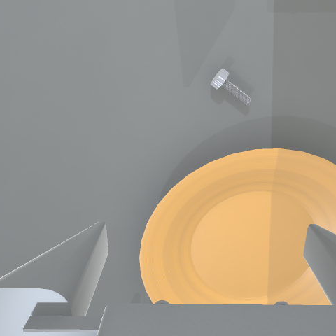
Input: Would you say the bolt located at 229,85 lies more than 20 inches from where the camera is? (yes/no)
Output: no
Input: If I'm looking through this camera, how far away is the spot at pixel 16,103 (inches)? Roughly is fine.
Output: 8 inches
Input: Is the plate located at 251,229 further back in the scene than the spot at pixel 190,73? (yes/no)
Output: yes
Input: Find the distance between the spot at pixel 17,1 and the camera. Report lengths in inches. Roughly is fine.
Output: 7 inches
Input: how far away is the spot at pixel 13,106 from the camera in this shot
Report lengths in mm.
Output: 209 millimeters
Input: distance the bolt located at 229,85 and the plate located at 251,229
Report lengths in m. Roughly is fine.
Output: 0.11 meters
